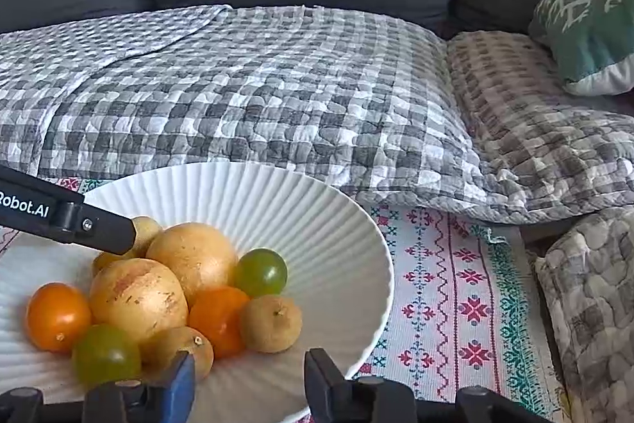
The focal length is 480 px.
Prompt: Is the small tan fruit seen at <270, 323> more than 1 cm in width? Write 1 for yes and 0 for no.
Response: 1

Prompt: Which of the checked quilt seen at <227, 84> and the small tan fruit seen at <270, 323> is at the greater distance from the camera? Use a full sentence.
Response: Of the checked quilt seen at <227, 84> and the small tan fruit seen at <270, 323>, the camera is farther from the checked quilt.

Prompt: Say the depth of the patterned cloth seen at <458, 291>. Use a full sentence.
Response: Relative to the camera, the patterned cloth seen at <458, 291> sits at a depth of 24.9 cm.

